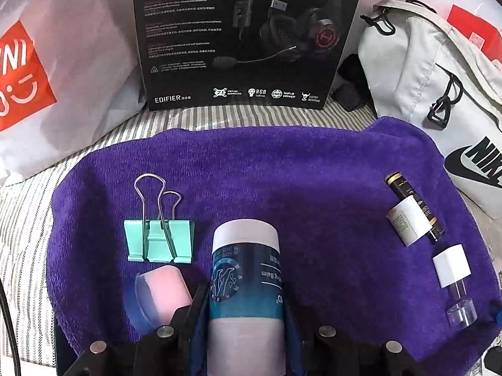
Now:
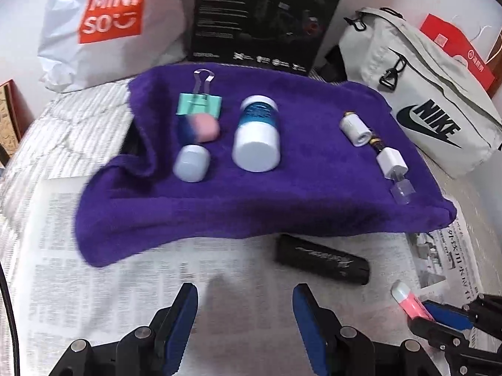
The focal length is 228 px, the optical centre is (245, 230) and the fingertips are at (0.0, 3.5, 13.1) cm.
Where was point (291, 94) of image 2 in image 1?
[306, 162]
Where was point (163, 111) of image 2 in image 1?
[107, 254]
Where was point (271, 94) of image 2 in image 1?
[275, 170]
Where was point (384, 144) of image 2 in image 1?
[440, 228]
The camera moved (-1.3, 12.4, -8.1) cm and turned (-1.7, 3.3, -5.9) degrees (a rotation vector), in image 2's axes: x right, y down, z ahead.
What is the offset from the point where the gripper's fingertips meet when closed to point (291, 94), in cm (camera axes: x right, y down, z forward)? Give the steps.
In image 1: (306, 162)
Lens distortion: too large to triangulate
Estimated depth ≈ 25.6 cm
Right of the camera ≈ 6.0 cm
Down from the camera ≈ -17.9 cm
From the fingertips = (right, down, depth) - fingertips = (6.0, -17.9, 25.6) - (0.0, 3.5, 13.1) = (6.0, -21.4, 12.5) cm
Between the fingers? no
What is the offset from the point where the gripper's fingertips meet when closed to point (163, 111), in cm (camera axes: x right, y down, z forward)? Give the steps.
In image 1: (107, 254)
Lens distortion: too large to triangulate
Estimated depth ≈ 19.9 cm
Right of the camera ≈ -8.3 cm
Down from the camera ≈ -12.2 cm
From the fingertips = (right, down, depth) - fingertips = (-8.3, -12.2, 19.9) - (0.0, 3.5, 13.1) = (-8.3, -15.7, 6.8) cm
Between the fingers? no
